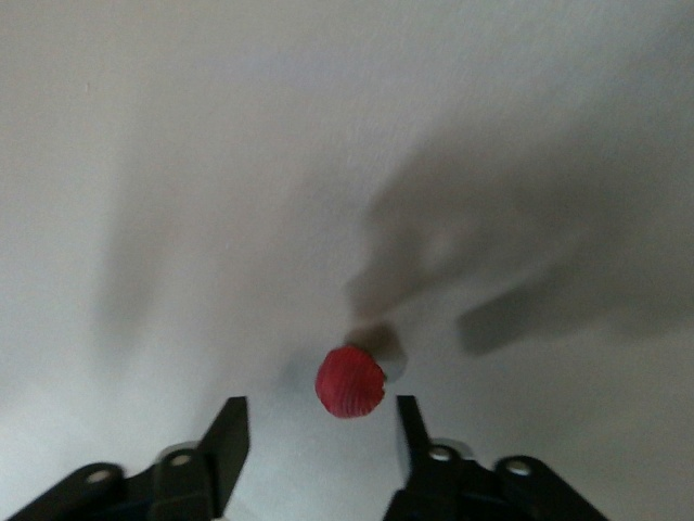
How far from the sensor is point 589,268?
0.466 ft

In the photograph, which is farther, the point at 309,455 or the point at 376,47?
the point at 309,455

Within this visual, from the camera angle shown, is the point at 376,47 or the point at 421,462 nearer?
the point at 421,462

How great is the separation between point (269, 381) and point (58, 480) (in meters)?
0.34

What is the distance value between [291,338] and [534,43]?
157 mm

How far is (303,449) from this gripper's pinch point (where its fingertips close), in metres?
0.10

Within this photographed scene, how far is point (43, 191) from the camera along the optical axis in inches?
9.02

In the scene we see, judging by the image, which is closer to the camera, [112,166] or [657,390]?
[657,390]

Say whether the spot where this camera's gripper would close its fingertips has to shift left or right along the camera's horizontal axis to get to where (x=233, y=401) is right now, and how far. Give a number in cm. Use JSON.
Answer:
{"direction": "left", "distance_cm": 3.1}

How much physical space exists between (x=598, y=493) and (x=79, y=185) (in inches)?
11.34

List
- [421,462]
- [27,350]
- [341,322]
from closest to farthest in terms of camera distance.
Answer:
[421,462] → [341,322] → [27,350]

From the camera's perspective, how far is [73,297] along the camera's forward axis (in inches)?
10.43

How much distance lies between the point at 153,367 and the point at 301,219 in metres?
0.16

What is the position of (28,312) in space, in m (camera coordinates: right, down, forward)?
(-0.226, 0.035, 0.292)

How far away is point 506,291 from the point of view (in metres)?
0.16

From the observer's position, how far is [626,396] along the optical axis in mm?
157

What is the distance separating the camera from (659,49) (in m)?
0.11

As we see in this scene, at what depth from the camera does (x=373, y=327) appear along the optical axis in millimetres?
186

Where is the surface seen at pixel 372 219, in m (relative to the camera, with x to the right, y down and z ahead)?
(0.009, -0.017, 0.164)

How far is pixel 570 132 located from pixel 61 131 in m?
0.23

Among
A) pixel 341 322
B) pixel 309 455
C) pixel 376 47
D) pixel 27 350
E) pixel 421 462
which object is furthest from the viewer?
pixel 27 350

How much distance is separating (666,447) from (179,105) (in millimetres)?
237

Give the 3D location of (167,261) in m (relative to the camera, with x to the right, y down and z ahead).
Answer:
(-0.095, -0.001, 0.218)

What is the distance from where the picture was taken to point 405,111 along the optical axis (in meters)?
0.14

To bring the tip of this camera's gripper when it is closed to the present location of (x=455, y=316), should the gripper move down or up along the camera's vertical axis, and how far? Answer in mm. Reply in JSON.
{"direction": "up", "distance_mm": 38}

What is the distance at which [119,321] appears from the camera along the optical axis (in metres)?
0.26

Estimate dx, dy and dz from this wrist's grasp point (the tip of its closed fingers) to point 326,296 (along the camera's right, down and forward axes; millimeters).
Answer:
(1, -44, 25)
